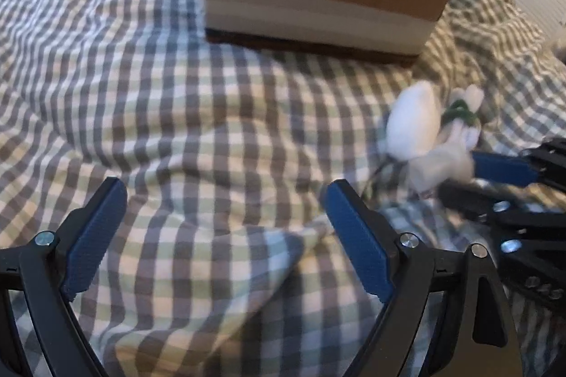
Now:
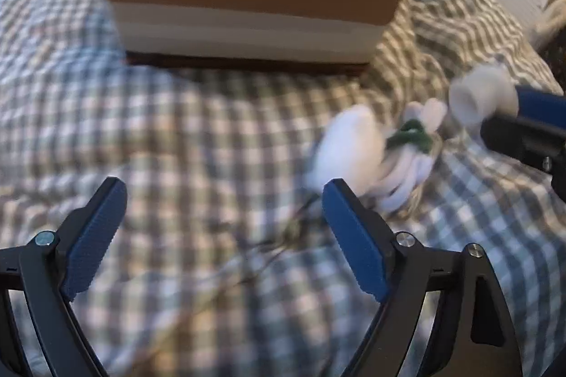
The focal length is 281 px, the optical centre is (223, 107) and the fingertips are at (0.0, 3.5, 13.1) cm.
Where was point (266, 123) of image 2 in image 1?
[342, 98]
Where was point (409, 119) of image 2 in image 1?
[456, 100]
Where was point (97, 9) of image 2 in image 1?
out of view
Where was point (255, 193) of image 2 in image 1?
[336, 157]
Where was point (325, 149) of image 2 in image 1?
[396, 118]
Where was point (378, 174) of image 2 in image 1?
[436, 143]
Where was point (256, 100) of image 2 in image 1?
[332, 79]
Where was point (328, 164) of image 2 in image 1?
[399, 130]
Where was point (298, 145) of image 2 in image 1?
[370, 117]
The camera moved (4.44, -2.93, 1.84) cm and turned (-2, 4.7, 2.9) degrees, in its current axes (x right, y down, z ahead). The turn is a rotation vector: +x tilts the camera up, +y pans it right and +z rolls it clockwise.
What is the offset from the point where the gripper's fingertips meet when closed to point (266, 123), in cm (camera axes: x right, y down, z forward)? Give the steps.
Same point in image 1: (342, 98)
Lens distortion: too large to triangulate
Depth by eye ~ 18.8 cm
Right of the camera = (x - centre x) * depth / focal length = (266 - 223) * 18.8 / 281 = 2.9 cm
Down from the camera = (y - centre y) * depth / focal length = (123 - 107) * 18.8 / 281 = 1.1 cm
From the fingertips = (right, down, depth) - fingertips = (2.9, 1.1, 18.8) - (0.0, 3.5, 13.1) = (2.9, -2.4, 5.7) cm
Between the fingers? no
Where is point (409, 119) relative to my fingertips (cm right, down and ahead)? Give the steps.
Same point in image 1: (456, 100)
Lens distortion: too large to triangulate
Depth by eye ~ 17.2 cm
Right of the camera ~ 13.6 cm
Down from the camera ~ 0.9 cm
From the fingertips = (right, down, depth) - fingertips = (13.6, 0.9, 17.2) - (0.0, 3.5, 13.1) = (13.6, -2.6, 4.1) cm
Between the fingers? no
